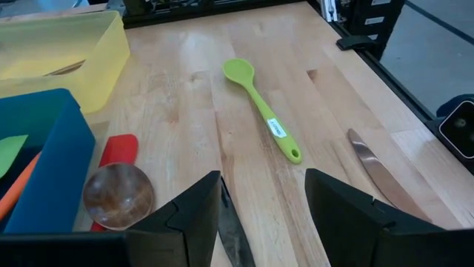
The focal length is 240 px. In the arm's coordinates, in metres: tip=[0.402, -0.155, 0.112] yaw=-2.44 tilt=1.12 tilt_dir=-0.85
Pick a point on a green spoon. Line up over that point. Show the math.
Green spoon: at (239, 73)
Where the gripper would land: (259, 259)
Offset right in the image ≈ -0.013 m
Offset up in the image ≈ 0.240 m
Image right, in the arm's axes = (cos(yaw), sin(yaw)) = (cos(-2.44), sin(-2.44)) = (-0.764, -0.645)
Image up, in the arm's axes = (-sin(yaw), cos(yaw)) = (0.645, -0.764)
Move = offset right × image right + offset up × image up = -0.013 × (-0.764, -0.645) + 0.240 × (0.645, -0.764) = (0.165, -0.175) m
Target = tip + move = (0.402, -0.155) + (0.165, -0.175) = (0.567, -0.330) m
Distance to move = √(0.165² + (-0.175)²) = 0.241 m
Lined up before moving (within 0.02 m)? 0.241 ≥ 0.02, so no
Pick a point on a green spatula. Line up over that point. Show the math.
Green spatula: at (12, 143)
Where the gripper would land: (259, 259)
Offset right in the image ≈ -0.274 m
Offset up in the image ≈ 0.122 m
Image right, in the arm's axes = (cos(yaw), sin(yaw)) = (cos(-2.44), sin(-2.44)) = (-0.764, -0.645)
Image up, in the arm's axes = (-sin(yaw), cos(yaw)) = (0.645, -0.764)
Move = offset right × image right + offset up × image up = -0.274 × (-0.764, -0.645) + 0.122 × (0.645, -0.764) = (0.288, 0.084) m
Target = tip + move = (0.402, -0.155) + (0.288, 0.084) = (0.690, -0.071) m
Distance to move = √(0.288² + 0.084²) = 0.300 m
Lined up before moving (within 0.02 m)? 0.300 ≥ 0.02, so no
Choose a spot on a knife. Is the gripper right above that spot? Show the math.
Knife: at (387, 185)
Where the gripper would land: (259, 259)
Offset right in the image ≈ 0.123 m
Offset up in the image ≈ 0.059 m
Image right, in the arm's axes = (cos(yaw), sin(yaw)) = (cos(-2.44), sin(-2.44)) = (-0.764, -0.645)
Image up, in the arm's axes = (-sin(yaw), cos(yaw)) = (0.645, -0.764)
Move = offset right × image right + offset up × image up = 0.123 × (-0.764, -0.645) + 0.059 × (0.645, -0.764) = (-0.056, -0.124) m
Target = tip + move = (0.402, -0.155) + (-0.056, -0.124) = (0.346, -0.279) m
Distance to move = √((-0.056)² + (-0.124)²) = 0.136 m
Lined up (within 0.02 m)? 0.136 ≥ 0.02, so no
